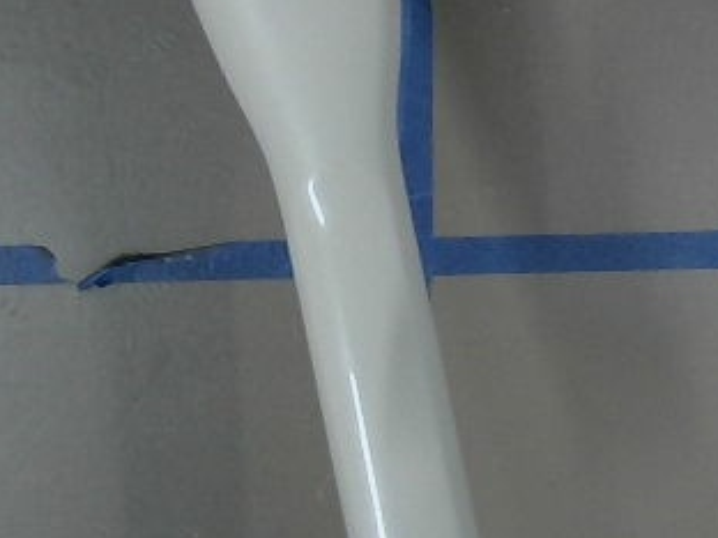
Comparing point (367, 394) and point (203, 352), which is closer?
point (367, 394)

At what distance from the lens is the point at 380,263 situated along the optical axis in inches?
7.60

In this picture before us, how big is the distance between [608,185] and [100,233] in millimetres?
119

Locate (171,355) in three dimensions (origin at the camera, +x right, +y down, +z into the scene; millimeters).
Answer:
(-45, 21, 265)

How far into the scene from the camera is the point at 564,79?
0.780ft

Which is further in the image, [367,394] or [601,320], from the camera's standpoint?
[601,320]

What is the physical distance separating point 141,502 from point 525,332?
10.7cm

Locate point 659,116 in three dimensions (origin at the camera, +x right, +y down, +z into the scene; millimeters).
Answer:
(69, -35, 241)

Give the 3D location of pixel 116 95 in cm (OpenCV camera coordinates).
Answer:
(-5.4, -3.9, 24.0)

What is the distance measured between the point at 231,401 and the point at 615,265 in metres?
0.10

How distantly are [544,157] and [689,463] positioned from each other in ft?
0.31

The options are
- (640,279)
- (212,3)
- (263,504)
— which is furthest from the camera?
(263,504)

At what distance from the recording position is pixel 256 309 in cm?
26.0

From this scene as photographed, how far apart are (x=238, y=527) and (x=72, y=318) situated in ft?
0.23

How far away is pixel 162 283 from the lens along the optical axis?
25.7 cm

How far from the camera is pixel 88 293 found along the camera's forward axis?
259 millimetres

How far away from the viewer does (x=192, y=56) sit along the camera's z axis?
0.24 m

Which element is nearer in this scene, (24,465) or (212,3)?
(212,3)

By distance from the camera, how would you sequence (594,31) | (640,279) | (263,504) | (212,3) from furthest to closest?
(263,504) → (640,279) → (594,31) → (212,3)

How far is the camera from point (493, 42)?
23.4 centimetres

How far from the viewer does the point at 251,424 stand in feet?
0.89

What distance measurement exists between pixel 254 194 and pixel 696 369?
0.388ft

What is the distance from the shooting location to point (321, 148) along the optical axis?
0.18 m
